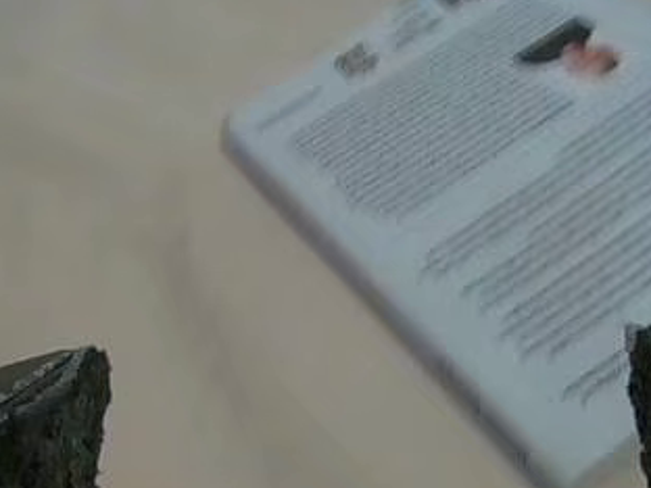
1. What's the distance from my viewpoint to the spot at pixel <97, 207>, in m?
Roughly 0.316 meters.
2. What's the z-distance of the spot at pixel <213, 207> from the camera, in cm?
Roughly 30.4 centimeters from the viewpoint.
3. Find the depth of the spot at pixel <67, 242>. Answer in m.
The camera is 0.304 meters from the spot at pixel <67, 242>.
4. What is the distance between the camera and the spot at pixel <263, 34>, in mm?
380 millimeters or so.
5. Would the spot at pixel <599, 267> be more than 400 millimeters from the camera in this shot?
no
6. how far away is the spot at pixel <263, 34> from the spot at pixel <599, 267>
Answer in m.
Just about 0.200 meters.
